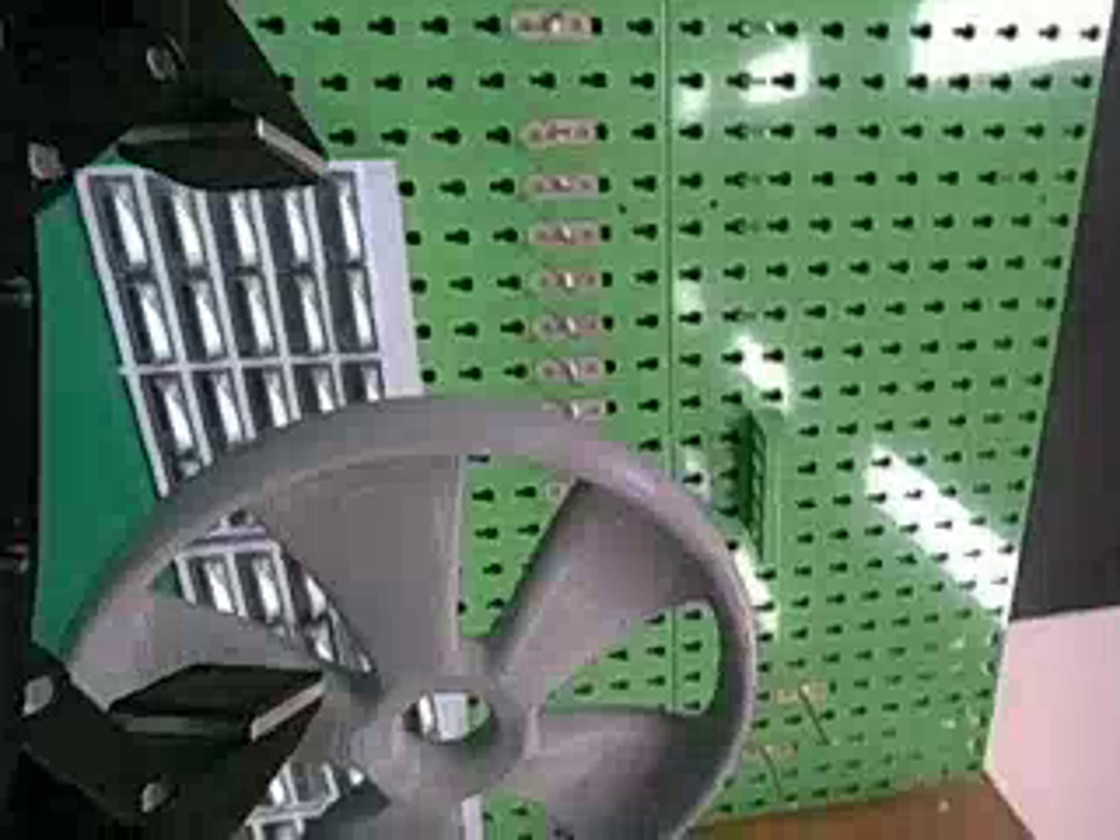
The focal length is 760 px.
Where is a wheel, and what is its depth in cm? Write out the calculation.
Location: (344, 481)
Endpoints: (89, 619), (750, 619)
Apparent size = 750 - 89 = 661 px
Real size ~ 25.6 cm
Distance = focal length * real size / apparent size = 760 * 25.6 / 661 = 29.4 cm
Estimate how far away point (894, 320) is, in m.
0.90
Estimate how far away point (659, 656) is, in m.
1.02
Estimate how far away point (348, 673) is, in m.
0.32
